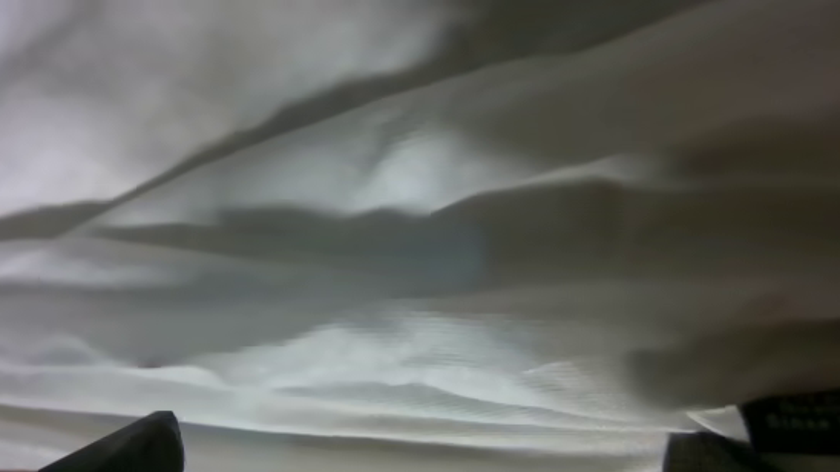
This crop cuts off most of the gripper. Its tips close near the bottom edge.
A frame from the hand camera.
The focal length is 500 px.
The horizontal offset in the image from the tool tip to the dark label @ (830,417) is 0.071 m right.
